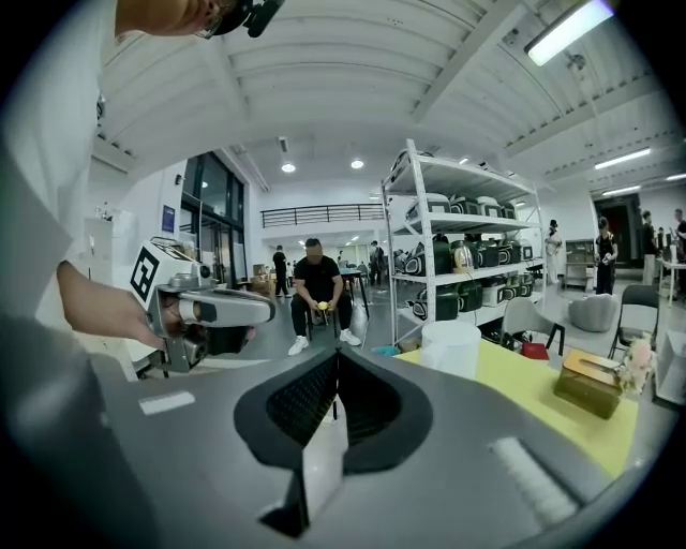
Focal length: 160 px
Q1. How much is the distance from the surface at <351, 305> to the surface at <326, 225>? Answer in m.
A1. 5.93 meters.

Q2. Which is farther from the spot the photo was taken from, the surface at <467, 166> or the surface at <298, 251>?
A2. The surface at <298, 251>.

Q3. quick check: the surface at <361, 163> or the surface at <338, 203> closer to cam?
A3. The surface at <361, 163>.

